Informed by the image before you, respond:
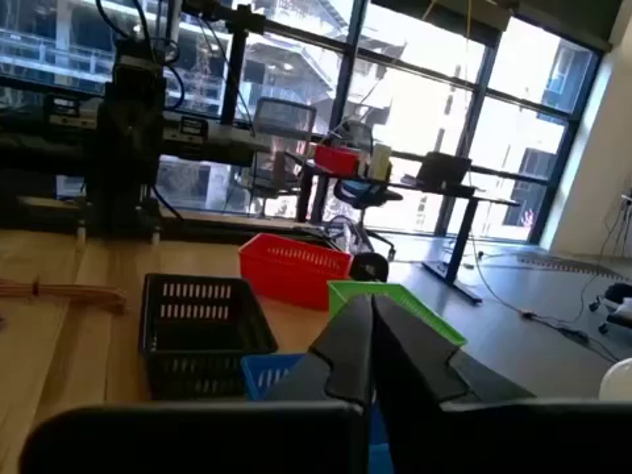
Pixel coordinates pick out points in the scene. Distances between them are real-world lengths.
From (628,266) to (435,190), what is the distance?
382.1cm

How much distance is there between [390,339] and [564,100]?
587.0cm

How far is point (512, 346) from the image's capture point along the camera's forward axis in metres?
2.593

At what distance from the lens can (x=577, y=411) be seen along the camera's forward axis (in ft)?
0.111

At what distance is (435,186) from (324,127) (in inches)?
58.90

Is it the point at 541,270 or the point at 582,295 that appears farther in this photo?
the point at 541,270

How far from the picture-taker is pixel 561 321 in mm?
3142

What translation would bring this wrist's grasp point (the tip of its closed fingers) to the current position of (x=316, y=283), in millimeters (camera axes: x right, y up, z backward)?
(-14, -45, -474)

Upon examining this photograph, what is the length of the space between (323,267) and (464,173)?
259.2cm

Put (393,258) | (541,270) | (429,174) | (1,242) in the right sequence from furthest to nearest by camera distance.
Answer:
1. (541,270)
2. (393,258)
3. (429,174)
4. (1,242)

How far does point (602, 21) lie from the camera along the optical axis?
4.634 m

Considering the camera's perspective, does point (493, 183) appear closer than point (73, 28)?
No

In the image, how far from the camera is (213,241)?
0.778m

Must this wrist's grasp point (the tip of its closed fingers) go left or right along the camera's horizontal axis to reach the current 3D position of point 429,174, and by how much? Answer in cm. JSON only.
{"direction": "right", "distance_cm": 77.7}

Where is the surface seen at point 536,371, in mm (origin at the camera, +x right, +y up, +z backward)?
(1247, -764, -2342)

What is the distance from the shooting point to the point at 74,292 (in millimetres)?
491

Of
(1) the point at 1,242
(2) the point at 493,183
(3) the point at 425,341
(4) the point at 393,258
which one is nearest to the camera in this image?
(3) the point at 425,341

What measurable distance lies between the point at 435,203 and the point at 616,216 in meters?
2.636

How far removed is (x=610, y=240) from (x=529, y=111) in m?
1.956

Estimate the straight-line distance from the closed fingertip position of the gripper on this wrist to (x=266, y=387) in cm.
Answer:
25.9

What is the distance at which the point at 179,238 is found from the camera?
2.473 feet

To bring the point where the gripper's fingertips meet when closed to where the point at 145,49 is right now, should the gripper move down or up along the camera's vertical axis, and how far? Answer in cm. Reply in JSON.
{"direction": "up", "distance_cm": 27.8}

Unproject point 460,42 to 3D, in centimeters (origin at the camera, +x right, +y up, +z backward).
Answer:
(146.1, 196.7, -423.5)

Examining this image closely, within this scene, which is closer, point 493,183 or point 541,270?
point 541,270

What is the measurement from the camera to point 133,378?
0.387 metres

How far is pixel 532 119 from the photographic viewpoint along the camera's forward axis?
4.857 meters

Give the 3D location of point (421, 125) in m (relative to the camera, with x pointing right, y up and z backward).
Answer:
(1.094, 1.145, -4.341)
